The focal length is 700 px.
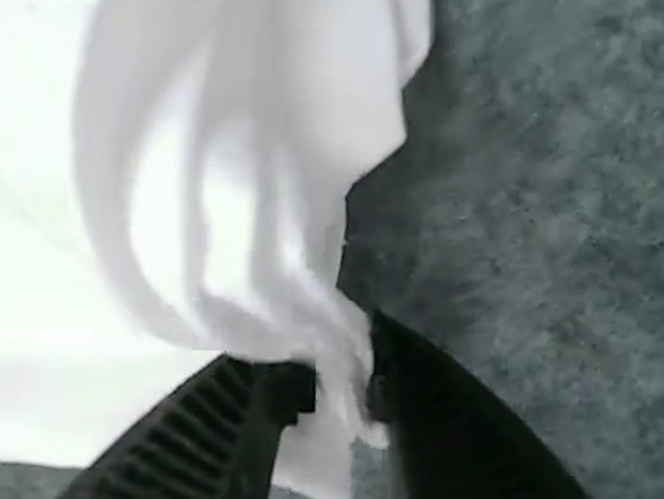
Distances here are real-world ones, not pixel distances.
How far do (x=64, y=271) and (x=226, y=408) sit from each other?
0.05 m

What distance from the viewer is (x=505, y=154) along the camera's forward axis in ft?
0.42

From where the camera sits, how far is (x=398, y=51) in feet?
0.38

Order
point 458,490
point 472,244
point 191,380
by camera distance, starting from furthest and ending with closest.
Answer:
1. point 472,244
2. point 191,380
3. point 458,490

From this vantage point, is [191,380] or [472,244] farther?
[472,244]

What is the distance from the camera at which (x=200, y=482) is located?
3.64 inches

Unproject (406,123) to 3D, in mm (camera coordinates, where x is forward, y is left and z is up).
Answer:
(128, -13, 23)

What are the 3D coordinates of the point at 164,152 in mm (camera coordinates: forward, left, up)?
(110, 26, 15)

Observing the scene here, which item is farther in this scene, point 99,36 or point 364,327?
point 364,327

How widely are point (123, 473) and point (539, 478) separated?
0.179 ft

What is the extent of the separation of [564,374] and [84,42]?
10.9cm

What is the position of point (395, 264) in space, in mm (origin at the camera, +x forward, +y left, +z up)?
(139, -13, -3)

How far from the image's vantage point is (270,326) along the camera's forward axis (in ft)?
0.39

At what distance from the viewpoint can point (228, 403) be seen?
108 millimetres

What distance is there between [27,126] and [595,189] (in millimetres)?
98

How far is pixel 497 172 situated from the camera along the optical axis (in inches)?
5.13

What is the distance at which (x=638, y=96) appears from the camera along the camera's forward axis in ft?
0.41

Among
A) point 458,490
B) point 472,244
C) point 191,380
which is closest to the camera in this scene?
point 458,490

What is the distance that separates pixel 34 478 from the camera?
16.6cm

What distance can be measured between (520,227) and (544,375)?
3.4 centimetres

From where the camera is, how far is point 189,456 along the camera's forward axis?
0.317ft

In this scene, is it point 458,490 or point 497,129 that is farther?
point 497,129

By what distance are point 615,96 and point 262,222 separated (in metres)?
0.07
